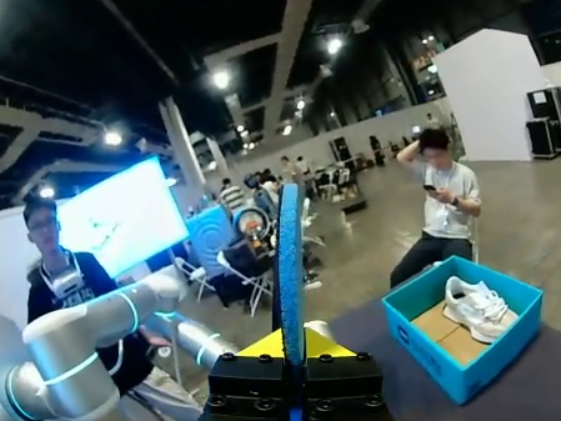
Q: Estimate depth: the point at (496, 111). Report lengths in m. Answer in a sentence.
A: From the lens, the point at (496, 111) is about 3.87 m away.
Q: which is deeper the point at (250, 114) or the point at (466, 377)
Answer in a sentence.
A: Between the point at (250, 114) and the point at (466, 377), the greater distance from the camera belongs to the point at (250, 114).
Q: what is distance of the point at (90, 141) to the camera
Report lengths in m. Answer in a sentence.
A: From the look of it, the point at (90, 141) is 5.00 m from the camera.
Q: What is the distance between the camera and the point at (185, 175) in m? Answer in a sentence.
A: Along the camera's viewing axis, the point at (185, 175) is 6.13 m out.
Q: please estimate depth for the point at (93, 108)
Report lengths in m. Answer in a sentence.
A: The estimated depth of the point at (93, 108) from the camera is 4.60 m.
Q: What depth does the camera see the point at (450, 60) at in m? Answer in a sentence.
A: From the lens, the point at (450, 60) is about 4.36 m away.
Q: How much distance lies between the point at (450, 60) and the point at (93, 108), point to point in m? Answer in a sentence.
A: Between the point at (450, 60) and the point at (93, 108), the distance is 8.16 m.
